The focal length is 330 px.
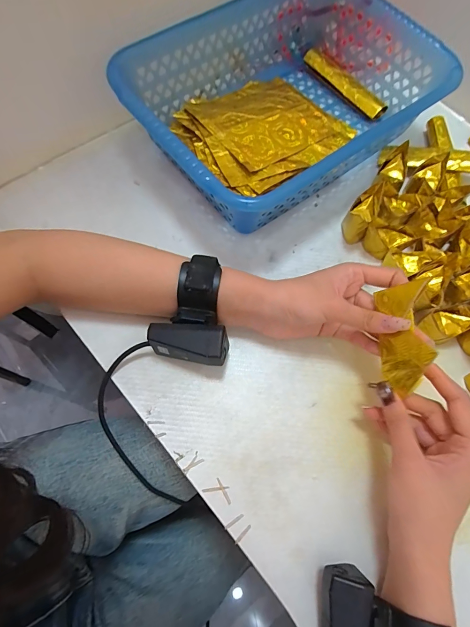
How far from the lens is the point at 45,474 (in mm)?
379

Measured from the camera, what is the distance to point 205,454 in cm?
28.7

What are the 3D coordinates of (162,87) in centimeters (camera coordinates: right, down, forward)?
(-8.0, -24.8, 40.1)

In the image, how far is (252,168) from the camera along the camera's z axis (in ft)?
1.242

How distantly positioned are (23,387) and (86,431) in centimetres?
76.4

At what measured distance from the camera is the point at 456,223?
14.20 inches

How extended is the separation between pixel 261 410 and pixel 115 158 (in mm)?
339

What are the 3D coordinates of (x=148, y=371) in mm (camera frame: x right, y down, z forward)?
(-83, 58, 318)

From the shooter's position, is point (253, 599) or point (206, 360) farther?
point (253, 599)

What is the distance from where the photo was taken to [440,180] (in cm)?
40.0

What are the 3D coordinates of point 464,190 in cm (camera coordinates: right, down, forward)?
(25.4, -13.3, 37.3)

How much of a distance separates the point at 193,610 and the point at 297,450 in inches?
12.50

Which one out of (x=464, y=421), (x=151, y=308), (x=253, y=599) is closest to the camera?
(x=464, y=421)

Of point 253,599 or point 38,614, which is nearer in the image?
point 38,614

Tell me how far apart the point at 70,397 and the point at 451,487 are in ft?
3.538

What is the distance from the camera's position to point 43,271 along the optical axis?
0.284 m

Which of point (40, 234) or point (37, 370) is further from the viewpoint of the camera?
point (37, 370)

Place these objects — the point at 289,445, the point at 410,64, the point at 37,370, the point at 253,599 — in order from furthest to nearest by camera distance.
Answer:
the point at 37,370 > the point at 253,599 > the point at 410,64 > the point at 289,445

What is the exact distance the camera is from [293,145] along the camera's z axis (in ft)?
1.327

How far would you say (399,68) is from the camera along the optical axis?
0.425m

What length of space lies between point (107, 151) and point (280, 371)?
1.082 feet

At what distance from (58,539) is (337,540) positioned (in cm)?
23.2

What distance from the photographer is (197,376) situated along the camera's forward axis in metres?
0.318
